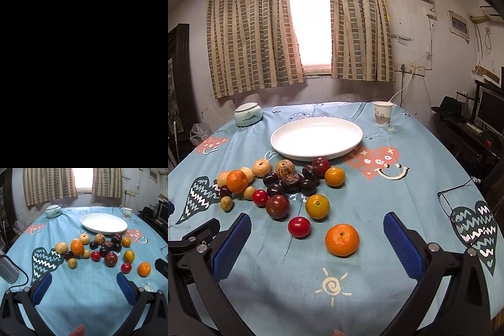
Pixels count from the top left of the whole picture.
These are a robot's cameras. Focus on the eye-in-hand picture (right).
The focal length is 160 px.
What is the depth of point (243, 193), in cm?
30.4
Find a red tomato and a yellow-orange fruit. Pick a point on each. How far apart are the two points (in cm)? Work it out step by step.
Red tomato: pixel (299, 226), depth ≈ 21.3 cm
Yellow-orange fruit: pixel (316, 206), depth ≈ 22.8 cm
Difference across the image ≈ 3.7 cm
Depth difference = 22.8 - 21.3 = 1.5 cm
Distance = √(difference across the image² + depth difference²) = √(3.7² + 1.5²) = 4.0 cm
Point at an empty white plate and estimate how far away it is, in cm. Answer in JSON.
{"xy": [316, 137], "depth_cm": 47.1}
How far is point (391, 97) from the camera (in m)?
1.100
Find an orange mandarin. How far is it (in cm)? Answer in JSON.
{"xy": [341, 239], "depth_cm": 18.3}
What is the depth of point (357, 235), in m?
0.190
